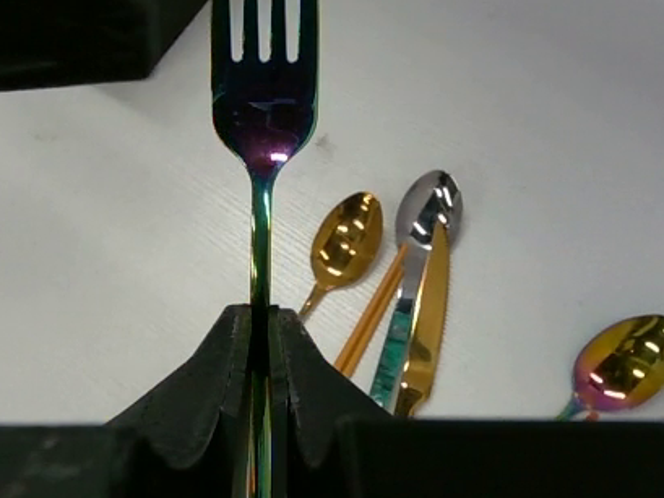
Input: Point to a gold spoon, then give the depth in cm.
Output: [346, 239], 41.5 centimeters
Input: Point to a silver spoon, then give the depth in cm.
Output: [427, 205], 42.1 centimeters
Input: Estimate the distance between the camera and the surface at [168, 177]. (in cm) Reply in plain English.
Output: Close to 47.5 centimeters.
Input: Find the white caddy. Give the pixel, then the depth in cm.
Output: I can't spot any white caddy.
